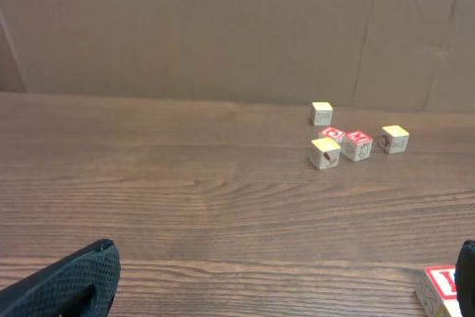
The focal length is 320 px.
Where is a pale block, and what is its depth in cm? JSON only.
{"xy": [327, 149], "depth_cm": 42.5}
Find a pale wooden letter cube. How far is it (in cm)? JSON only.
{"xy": [357, 140], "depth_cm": 45.1}
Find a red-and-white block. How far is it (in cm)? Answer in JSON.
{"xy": [436, 293], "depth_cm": 24.7}
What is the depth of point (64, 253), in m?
0.29
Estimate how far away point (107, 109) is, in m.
0.56
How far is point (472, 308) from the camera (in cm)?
8.2
